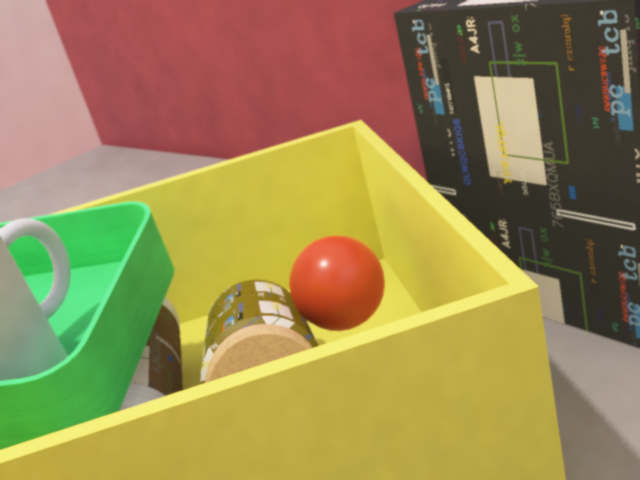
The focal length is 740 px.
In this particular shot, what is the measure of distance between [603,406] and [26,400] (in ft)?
0.984

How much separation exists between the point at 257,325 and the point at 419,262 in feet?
0.467

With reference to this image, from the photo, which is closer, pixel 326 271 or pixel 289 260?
pixel 326 271

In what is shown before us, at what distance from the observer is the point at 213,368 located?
36.8 cm

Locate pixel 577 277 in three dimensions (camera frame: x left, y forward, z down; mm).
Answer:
(-157, 453, 23)

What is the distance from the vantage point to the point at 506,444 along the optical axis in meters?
0.332

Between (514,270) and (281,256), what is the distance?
0.300m

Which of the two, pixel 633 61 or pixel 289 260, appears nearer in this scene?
pixel 633 61

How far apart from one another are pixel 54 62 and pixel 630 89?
2.630 meters

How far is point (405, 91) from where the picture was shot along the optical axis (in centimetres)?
71.9

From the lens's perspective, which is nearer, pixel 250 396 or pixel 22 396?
pixel 250 396

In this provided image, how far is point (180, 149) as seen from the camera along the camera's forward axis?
1.079 meters

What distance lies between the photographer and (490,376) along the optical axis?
31.6 centimetres

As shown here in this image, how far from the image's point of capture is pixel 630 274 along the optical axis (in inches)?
16.56

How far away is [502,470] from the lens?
0.337 metres

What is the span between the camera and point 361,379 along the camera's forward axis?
0.996 feet

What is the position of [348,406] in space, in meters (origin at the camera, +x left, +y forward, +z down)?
(-0.012, 0.307, 0.069)
